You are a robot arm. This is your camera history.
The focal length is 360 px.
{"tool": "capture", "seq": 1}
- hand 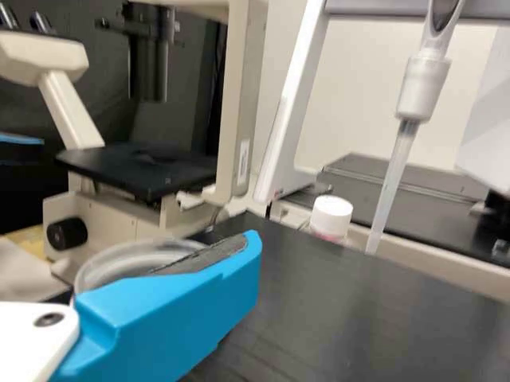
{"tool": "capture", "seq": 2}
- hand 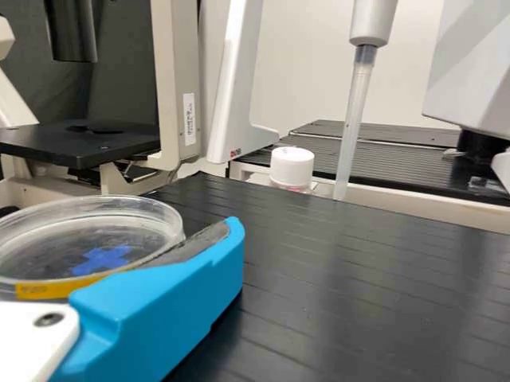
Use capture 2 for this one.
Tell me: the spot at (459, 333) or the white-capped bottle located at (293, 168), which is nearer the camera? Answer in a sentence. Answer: It looks like the spot at (459, 333) is nearer.
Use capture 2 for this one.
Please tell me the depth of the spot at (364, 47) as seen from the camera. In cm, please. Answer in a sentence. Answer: It's 27.2cm away.
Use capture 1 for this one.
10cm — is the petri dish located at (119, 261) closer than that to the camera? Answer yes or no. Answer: No.
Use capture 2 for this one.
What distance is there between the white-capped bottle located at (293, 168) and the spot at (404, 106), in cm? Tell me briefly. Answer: approx 73.5cm
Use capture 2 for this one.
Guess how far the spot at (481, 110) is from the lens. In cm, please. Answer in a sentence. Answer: It's about 36.4cm away.
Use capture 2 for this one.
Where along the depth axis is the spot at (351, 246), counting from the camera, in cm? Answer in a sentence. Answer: It's roughly 20.7cm from the lens.
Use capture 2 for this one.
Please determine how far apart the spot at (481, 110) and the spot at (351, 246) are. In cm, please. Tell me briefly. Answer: approx 25.9cm
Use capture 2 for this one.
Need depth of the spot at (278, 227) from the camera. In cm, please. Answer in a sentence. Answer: It's 22.8cm away.
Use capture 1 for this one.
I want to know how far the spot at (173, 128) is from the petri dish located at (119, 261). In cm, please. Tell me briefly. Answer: Roughly 86.5cm.
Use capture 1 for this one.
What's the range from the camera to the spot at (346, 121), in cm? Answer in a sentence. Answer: It's roughly 105.1cm from the lens.
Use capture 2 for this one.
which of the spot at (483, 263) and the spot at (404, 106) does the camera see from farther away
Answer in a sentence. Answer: I'd go with the spot at (404, 106).
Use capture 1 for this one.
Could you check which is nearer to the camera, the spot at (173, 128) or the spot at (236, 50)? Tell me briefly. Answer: Closer: the spot at (236, 50)
